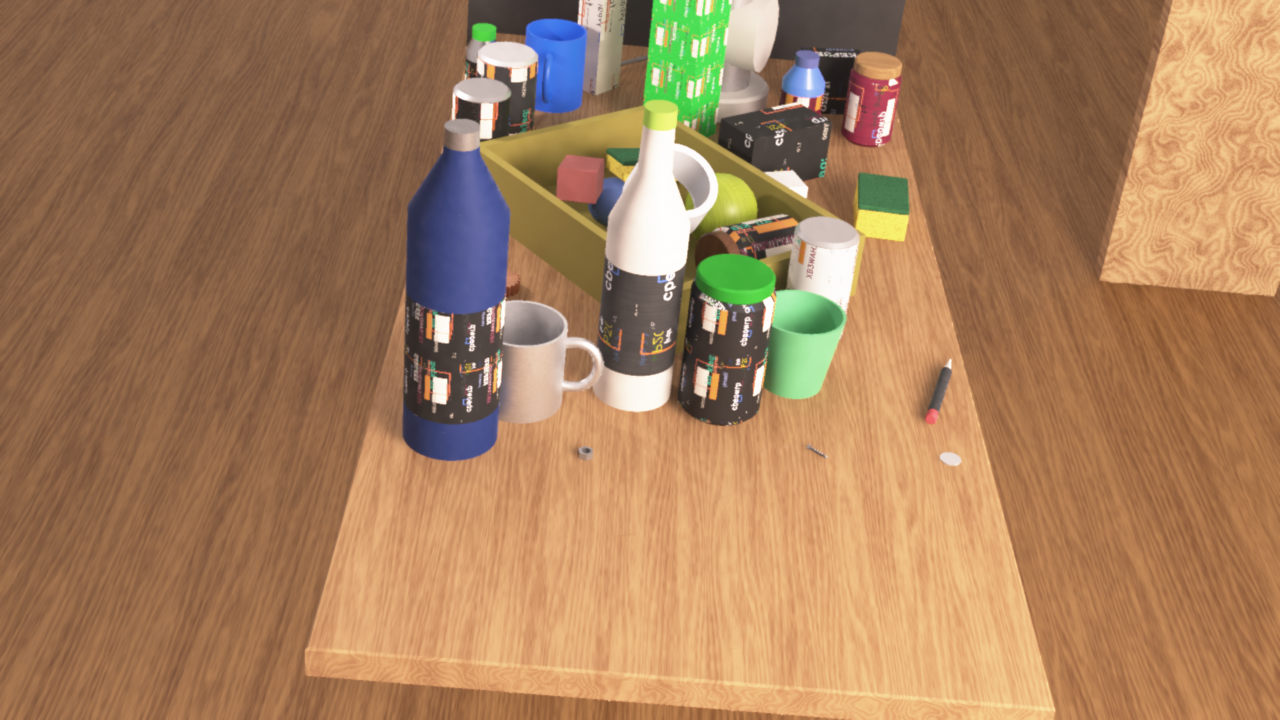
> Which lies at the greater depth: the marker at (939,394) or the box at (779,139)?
box
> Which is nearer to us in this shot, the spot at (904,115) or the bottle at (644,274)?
bottle at (644,274)
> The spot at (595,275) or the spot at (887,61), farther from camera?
spot at (887,61)
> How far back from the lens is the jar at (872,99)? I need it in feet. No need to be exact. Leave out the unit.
7
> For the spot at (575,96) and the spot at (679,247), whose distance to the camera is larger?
spot at (575,96)
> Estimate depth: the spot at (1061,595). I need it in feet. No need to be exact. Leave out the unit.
9
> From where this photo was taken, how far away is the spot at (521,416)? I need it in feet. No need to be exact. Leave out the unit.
5
